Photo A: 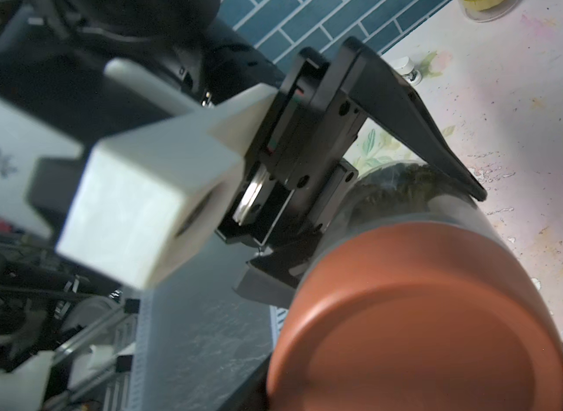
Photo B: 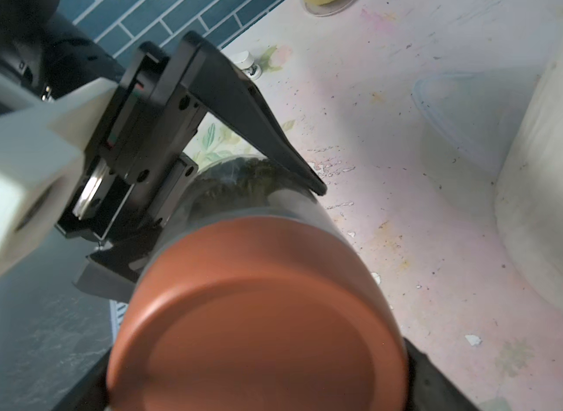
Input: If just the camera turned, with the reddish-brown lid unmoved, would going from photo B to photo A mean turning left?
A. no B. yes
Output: B
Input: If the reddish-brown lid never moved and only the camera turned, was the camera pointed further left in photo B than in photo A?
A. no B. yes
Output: A
